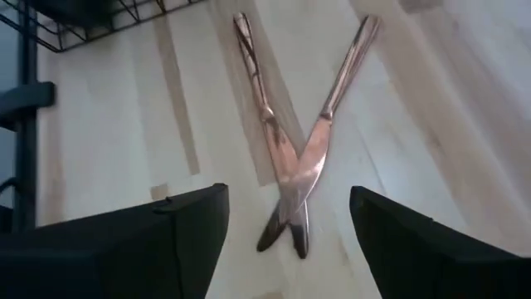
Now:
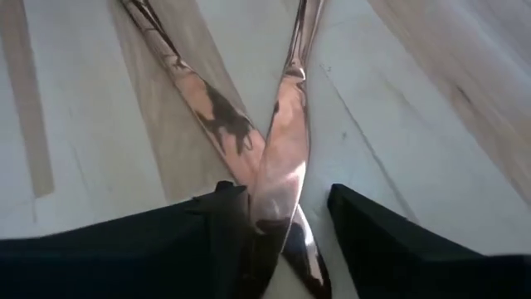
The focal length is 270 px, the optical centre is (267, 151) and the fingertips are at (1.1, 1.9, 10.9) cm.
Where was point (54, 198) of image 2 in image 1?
[201, 176]
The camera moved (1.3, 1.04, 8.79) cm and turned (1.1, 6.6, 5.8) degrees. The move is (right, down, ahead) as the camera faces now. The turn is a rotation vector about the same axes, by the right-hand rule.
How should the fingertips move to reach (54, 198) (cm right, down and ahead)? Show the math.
Same point in image 1: (201, 176)
Lens distortion: small
Without the rotation = (201, 176) rotated by (-1.1, -6.6, -5.8) degrees = (170, 191)
Shift in x = 170 − 54 = 116 px
Pixels from centre = 170 − 267 = -97 px
Depth = (focal length × move right − pixels from centre × move ahead) / shift = (270 × 1.3 − (-97) × 8.79) / 116 = (351 − (-852.63)) / 116 = 1203.63 / 116 = 10.4 cm
Right of the camera = (x − centre x) × depth / focal length = (54 − 267) × 10.4 / 270 = -8.2 cm
Down from the camera = (y − centre y) × depth / focal length = (198 − 151) × 10.4 / 270 = 1.8 cm
Offset = (right, down, depth) − fingertips = (-8.2, 1.8, 10.4) − (1.1, 1.9, 10.9) = (-9.3, -0.1, -0.5) cm
Between the fingers? no
